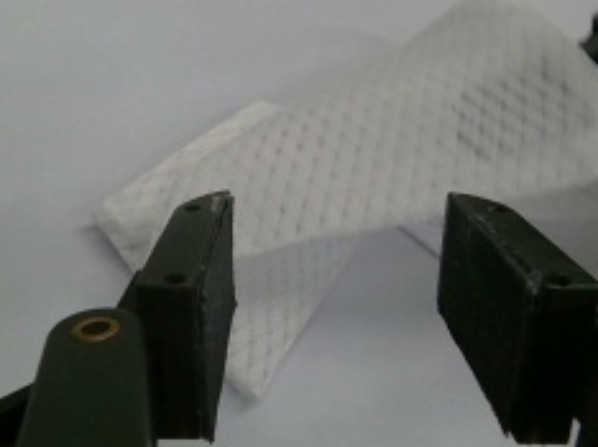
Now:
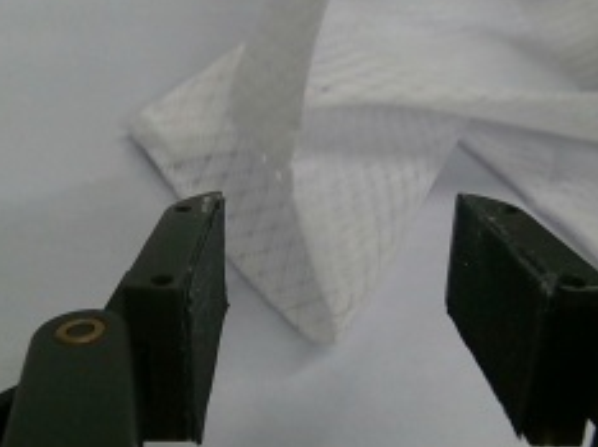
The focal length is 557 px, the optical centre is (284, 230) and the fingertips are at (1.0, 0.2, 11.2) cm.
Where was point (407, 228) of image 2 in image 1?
[334, 294]
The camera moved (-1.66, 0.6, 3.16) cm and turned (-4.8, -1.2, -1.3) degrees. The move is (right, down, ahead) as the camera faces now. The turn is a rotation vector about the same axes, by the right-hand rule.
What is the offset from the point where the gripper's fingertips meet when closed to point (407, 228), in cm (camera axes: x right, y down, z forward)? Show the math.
In image 1: (334, 294)
Lens distortion: small
With the camera's turn undone = (334, 294) rotated by (4.8, 1.2, 1.3) degrees = (345, 248)
Disparity in x = 345 - 407 = -62 px
Pixels from centre = 345 - 284 = 61 px
Depth = (focal length * move right - pixels from centre * move ahead) / disparity = (557 * (-1.66) - 61 * 3.16) / (-62) = (-924.62 - 192.76) / (-62) = -1117.38 / (-62) = 18.0 cm
Right of the camera = (x - centre x) * depth / focal length = (407 - 284) * 18.0 / 557 = 4.0 cm
Down from the camera = (y - centre y) * depth / focal length = (228 - 230) * 18.0 / 557 = -0.1 cm
From the fingertips = (right, down, depth) - fingertips = (4.0, -0.1, 18.0) - (1.0, 0.2, 11.2) = (3.0, -0.3, 6.8) cm
Between the fingers? no
